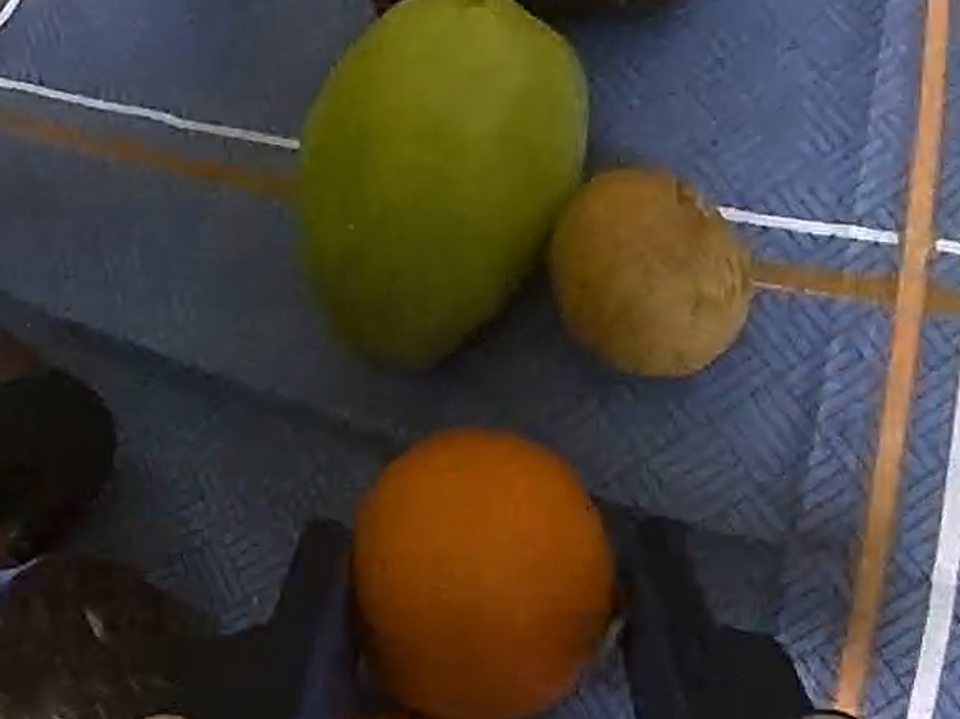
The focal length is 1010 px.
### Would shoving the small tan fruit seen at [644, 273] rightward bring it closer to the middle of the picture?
No

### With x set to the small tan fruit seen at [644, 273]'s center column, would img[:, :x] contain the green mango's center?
Yes

